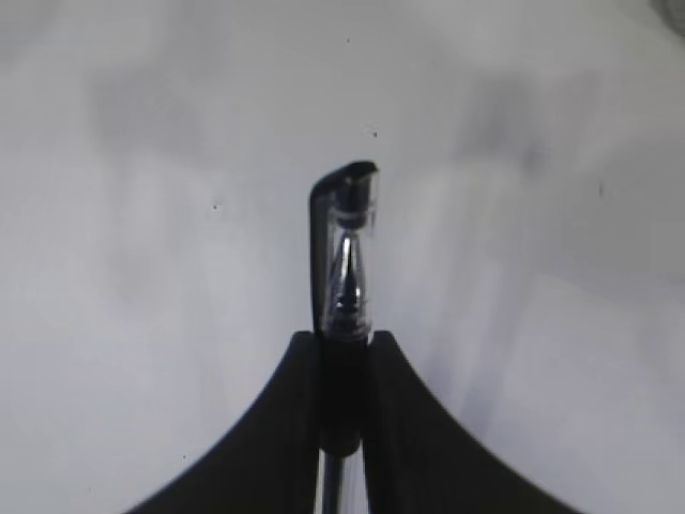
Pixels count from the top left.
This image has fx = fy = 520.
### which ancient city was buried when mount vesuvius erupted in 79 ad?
pompeii

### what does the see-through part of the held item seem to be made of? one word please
plastic

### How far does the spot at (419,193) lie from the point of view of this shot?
The camera depth at the spot at (419,193) is 19.2 centimeters.

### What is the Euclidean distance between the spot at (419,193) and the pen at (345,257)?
The spot at (419,193) and the pen at (345,257) are 9.5 centimeters apart.

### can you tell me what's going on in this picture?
a dark gripper is holding a slim black and clear object that looks like a pen above a pale, speckled surface.

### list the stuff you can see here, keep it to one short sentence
a black and clear pen-like item, dark gripper fingers, a pale surface with tiny specks, and a bit of something grey in the top right corner.

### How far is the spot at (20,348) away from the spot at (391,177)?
The direct distance between the spot at (20,348) and the spot at (391,177) works out to 16.3 centimeters.

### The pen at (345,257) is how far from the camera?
The pen at (345,257) has a depth from the camera of 10.3 centimeters.

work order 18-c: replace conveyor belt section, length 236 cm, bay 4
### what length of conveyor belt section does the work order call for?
it calls for a length of 236 cm.

